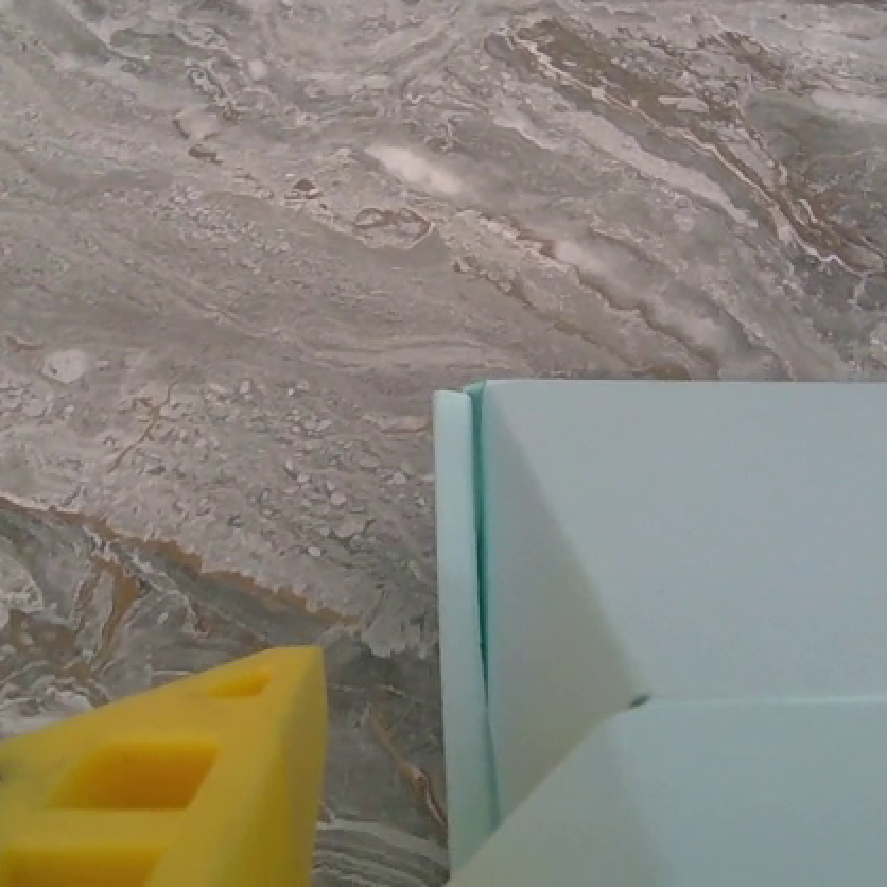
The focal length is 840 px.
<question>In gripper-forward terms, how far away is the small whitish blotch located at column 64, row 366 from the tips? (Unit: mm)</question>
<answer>approximately 116 mm</answer>
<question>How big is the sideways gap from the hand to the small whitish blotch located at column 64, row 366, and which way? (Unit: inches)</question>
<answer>left by 3.6 in</answer>
